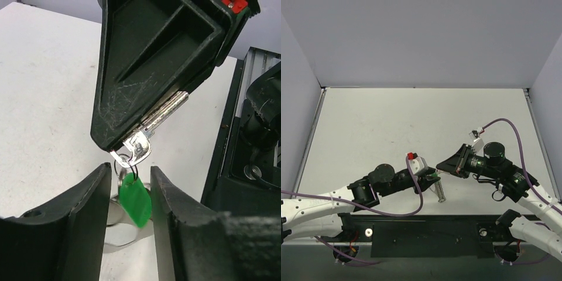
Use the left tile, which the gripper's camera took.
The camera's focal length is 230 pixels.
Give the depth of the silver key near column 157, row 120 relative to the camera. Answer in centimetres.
13 cm
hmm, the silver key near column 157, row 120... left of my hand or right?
right
